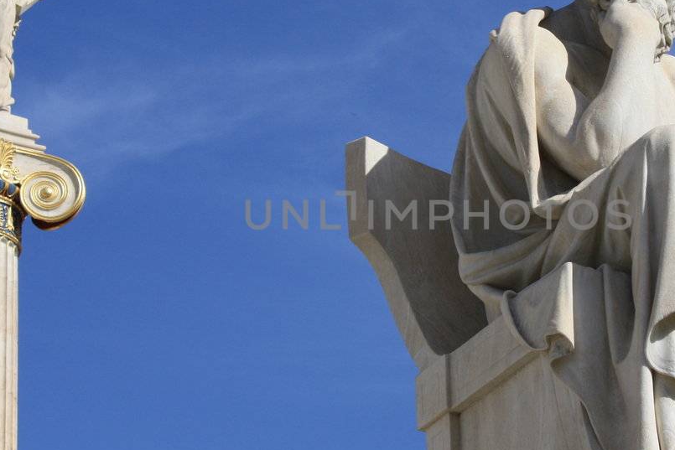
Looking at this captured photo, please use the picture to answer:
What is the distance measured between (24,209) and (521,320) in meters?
12.0

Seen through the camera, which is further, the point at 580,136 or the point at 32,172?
the point at 32,172

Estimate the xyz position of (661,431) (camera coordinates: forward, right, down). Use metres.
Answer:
(5.86, 1.00, 0.64)

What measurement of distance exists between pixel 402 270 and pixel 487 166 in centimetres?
67

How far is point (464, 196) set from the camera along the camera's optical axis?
282 inches

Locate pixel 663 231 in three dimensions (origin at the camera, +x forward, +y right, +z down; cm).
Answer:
(602, 104, 2)

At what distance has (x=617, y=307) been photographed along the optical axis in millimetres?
6171

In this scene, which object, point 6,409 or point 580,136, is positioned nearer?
point 580,136

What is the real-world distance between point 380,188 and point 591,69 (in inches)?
39.5

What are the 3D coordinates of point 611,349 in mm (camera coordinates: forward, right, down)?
(6114, 884, 400)

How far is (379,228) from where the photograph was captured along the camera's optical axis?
7.52m

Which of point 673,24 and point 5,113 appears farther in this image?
point 5,113

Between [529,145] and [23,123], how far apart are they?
40.5 ft

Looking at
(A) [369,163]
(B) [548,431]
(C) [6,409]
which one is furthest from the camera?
(C) [6,409]

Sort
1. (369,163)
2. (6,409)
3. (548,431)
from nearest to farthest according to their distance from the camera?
1. (548,431)
2. (369,163)
3. (6,409)

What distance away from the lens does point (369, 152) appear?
7.60 meters

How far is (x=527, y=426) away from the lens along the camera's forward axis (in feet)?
21.4

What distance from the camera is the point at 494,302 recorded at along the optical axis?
6768mm

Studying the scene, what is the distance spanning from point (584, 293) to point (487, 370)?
689 millimetres

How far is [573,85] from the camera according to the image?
22.9ft

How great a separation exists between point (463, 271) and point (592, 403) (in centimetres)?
101

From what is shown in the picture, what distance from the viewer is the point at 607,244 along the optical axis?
6.35 meters

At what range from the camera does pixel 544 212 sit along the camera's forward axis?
258 inches
